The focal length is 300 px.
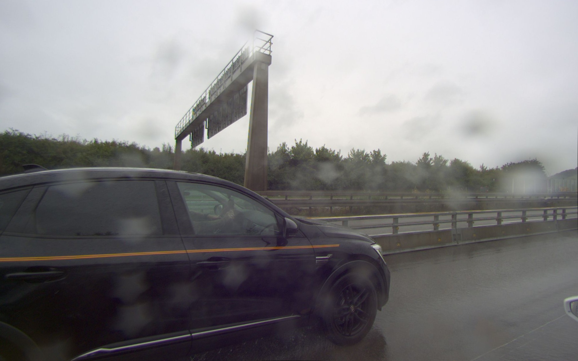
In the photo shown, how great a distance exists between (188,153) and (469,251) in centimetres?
3323

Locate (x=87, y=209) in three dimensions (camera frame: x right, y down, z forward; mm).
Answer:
(-1676, 209, 2433)

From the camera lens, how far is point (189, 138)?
3145 cm

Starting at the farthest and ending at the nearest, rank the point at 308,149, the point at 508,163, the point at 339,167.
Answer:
1. the point at 508,163
2. the point at 339,167
3. the point at 308,149

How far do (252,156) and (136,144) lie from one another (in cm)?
2646

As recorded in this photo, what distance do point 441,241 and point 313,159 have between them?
127 ft

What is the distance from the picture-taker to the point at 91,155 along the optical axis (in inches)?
1271

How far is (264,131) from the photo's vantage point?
14.5 meters

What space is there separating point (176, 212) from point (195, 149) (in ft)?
130

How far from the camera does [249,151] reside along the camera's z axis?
14091mm

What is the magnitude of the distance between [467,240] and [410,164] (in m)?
52.4

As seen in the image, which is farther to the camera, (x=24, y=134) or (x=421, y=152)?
(x=421, y=152)

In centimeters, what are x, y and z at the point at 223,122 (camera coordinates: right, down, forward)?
(-493, -422, 2160)

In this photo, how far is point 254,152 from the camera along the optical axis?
14.3m

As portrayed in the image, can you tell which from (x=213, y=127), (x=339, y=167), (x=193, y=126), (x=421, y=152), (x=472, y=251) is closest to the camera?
(x=472, y=251)

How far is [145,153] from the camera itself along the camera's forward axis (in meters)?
34.8

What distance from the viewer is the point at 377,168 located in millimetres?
51355

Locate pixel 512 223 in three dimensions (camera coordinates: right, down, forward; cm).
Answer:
(703, 126, 942)

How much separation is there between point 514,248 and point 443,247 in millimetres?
3565

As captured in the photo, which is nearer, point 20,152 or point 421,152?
point 20,152

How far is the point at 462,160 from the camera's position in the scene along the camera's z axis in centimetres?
7635

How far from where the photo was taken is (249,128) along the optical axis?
14.2 meters

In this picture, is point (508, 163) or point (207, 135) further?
point (508, 163)
